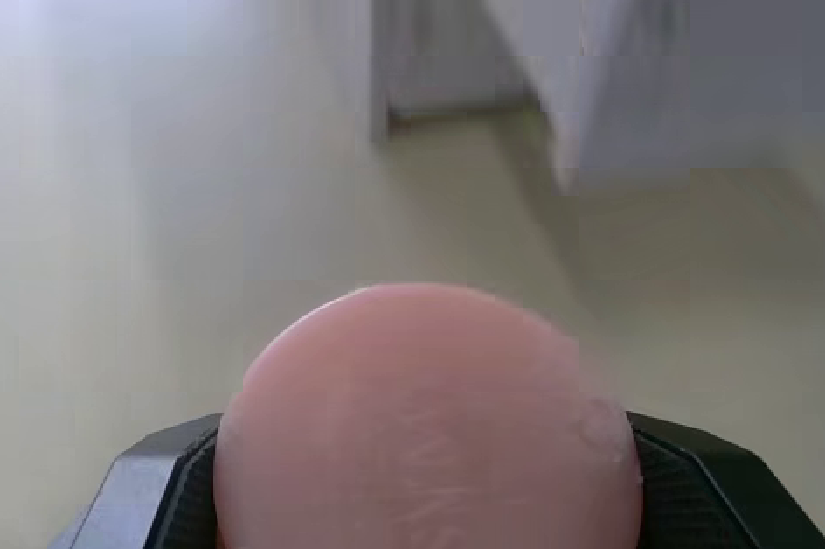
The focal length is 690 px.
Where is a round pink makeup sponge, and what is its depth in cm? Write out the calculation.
Position in the image: (430, 481)
Endpoints: (215, 493), (640, 493)
Size in the image = 640 − 215 = 425 px
Actual size ≈ 5.3 cm
Distance = focal length × actual size / size in the image = 690 × 5.3 / 425 = 8.6 cm
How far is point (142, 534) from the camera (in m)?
0.068
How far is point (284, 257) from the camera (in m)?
0.167
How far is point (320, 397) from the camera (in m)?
0.088
